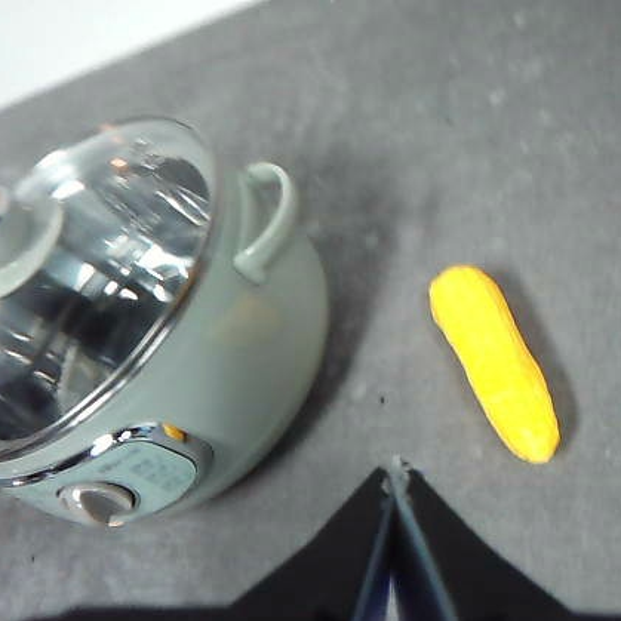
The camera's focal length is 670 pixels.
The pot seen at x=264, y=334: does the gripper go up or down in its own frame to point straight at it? down
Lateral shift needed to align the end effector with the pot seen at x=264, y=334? 80 millimetres to the left
